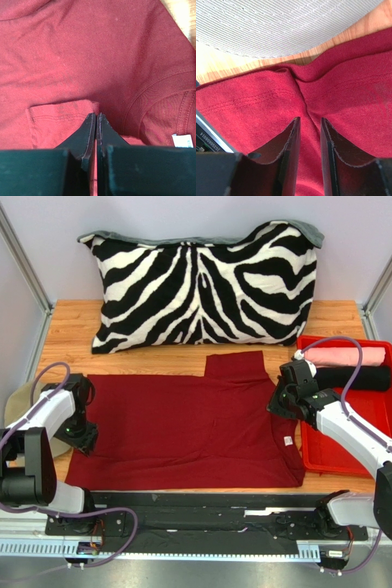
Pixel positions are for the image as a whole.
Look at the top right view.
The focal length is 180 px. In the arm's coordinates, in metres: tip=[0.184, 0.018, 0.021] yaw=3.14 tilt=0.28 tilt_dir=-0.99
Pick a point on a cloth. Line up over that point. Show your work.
Cloth: at (388, 94)
Where the gripper would land: (312, 113)
Gap right in the picture ≈ 0.058 m
Gap up in the picture ≈ 0.026 m
Picture right, in the arm's axes = (cos(yaw), sin(yaw)) = (cos(3.14), sin(3.14)) = (-1.000, 0.002)
Picture up, in the arm's axes = (-sin(yaw), cos(yaw)) = (-0.002, -1.000)
Move = gap right × picture right + gap up × picture up = 0.058 × (-1.000, 0.002) + 0.026 × (-0.002, -1.000) = (-0.058, -0.026) m
Target = tip + move = (0.184, 0.018) + (-0.058, -0.026) = (0.126, -0.008) m
Length of the move = √((-0.058)² + (-0.026)²) = 0.064 m
Lined up before moving (within 0.02 m)? 0.064 ≥ 0.02, so no
